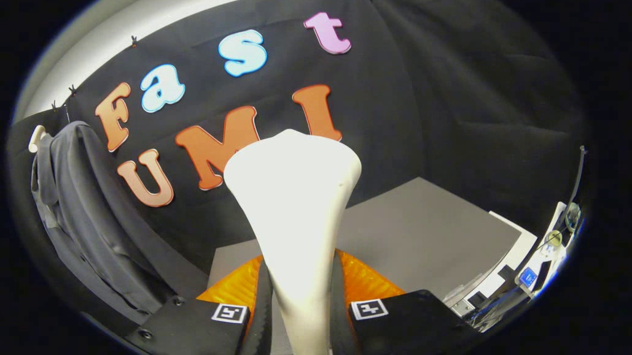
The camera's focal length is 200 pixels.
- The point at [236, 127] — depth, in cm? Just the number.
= 79.3
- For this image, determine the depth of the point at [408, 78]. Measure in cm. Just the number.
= 93.4
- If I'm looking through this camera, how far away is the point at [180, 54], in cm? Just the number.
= 55.5
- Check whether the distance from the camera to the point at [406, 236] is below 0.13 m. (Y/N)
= N
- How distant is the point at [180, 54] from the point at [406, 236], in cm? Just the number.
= 111.1
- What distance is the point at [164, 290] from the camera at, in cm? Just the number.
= 21.7
